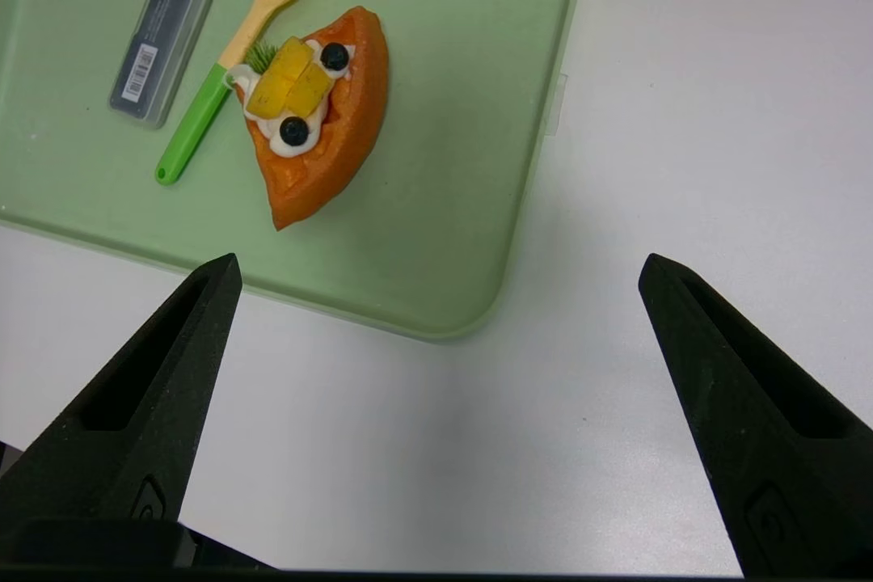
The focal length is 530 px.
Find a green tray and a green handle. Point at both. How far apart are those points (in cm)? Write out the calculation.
Green tray: pixel (394, 261), depth ≈ 27.1 cm
Green handle: pixel (200, 114), depth ≈ 29.9 cm
Difference in the image plane ≈ 14.0 cm
Depth difference = 29.9 - 27.1 = 2.8 cm
Total distance = √(difference in the image plane² + depth difference²) = √(14.0² + 2.8²) = 14.3 cm
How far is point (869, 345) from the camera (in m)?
0.209
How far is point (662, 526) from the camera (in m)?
0.227
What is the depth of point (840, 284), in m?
0.214
